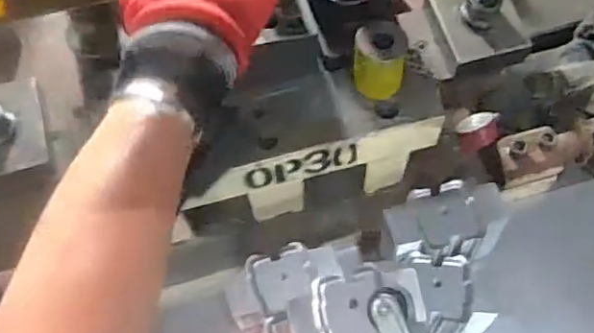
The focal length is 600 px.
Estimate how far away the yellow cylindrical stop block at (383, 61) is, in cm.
48.3
